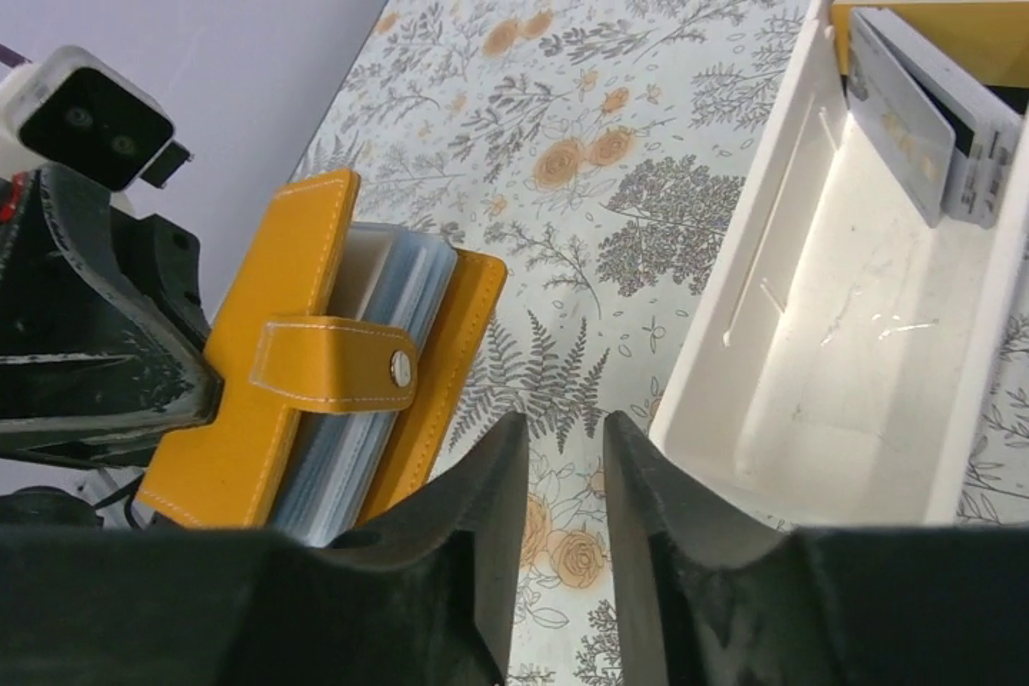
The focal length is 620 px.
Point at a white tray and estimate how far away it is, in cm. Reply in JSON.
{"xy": [816, 418], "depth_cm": 25.4}
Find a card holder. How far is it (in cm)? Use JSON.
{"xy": [302, 360], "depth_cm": 14.8}
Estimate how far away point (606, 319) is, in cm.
34.2
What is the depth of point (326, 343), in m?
0.14
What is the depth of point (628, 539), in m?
0.10
